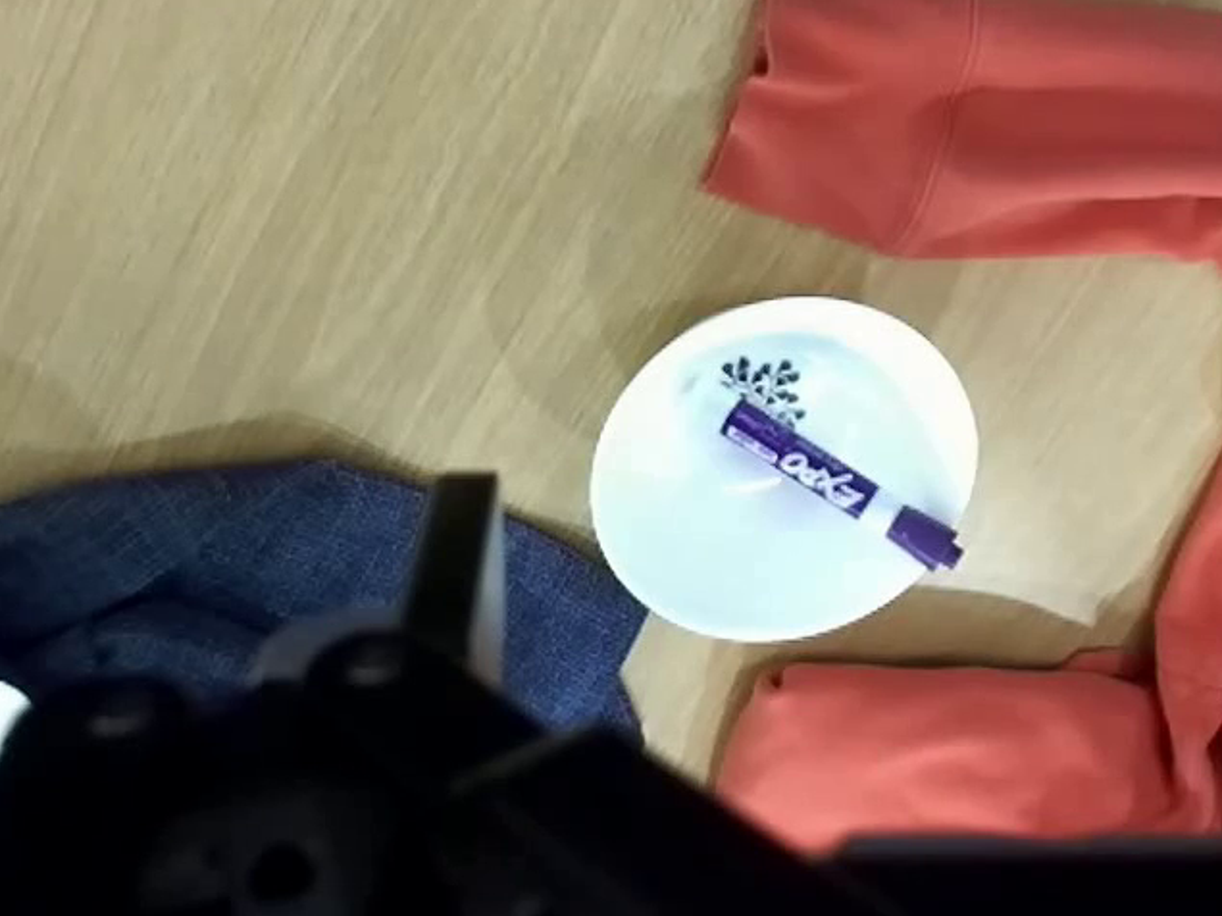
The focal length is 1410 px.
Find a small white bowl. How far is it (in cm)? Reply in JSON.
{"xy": [741, 557], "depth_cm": 57.7}
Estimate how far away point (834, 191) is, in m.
0.53
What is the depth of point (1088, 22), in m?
0.51
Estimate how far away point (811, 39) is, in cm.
50.4
